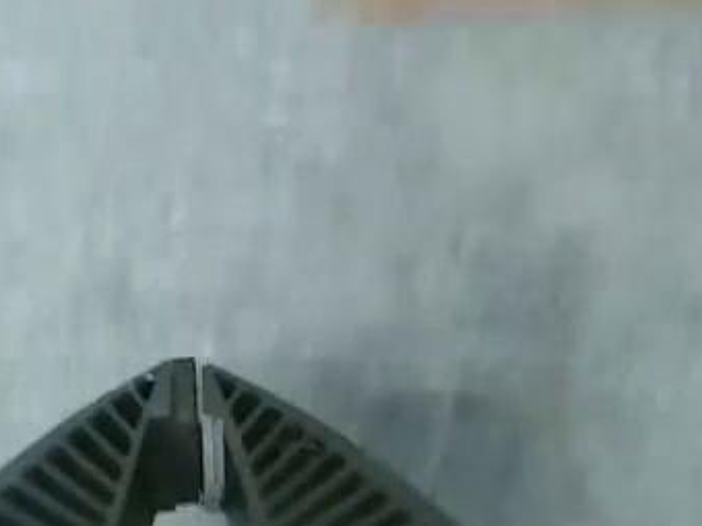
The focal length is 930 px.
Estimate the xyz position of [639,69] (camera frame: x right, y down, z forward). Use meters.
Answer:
(0.072, -0.049, 0.243)

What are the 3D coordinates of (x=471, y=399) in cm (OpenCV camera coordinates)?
(2.5, 2.9, 20.2)

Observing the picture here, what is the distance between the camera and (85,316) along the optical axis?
20.3 cm

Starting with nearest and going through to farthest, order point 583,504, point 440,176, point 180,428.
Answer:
point 180,428
point 583,504
point 440,176

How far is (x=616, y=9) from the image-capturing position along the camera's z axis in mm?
251

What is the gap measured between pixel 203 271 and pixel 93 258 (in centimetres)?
2.5

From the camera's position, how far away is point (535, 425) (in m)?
0.201

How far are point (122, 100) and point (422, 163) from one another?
76mm

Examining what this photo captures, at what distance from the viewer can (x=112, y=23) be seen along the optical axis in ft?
0.781

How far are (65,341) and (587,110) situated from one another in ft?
0.450

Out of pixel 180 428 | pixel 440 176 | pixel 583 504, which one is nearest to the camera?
pixel 180 428

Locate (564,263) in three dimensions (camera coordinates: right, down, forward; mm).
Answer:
(48, 0, 218)

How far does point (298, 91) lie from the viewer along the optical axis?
0.763 ft

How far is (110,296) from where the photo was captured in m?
0.205

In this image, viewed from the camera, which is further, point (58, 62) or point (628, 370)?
point (58, 62)

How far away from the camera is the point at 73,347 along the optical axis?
0.199 metres

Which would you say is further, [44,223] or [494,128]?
[494,128]

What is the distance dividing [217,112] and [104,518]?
14.8 centimetres

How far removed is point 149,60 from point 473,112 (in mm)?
83

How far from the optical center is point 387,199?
22.1 centimetres

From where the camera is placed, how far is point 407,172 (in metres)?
0.225

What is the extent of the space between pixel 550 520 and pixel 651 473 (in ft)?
0.077

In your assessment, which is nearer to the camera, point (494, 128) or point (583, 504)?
point (583, 504)
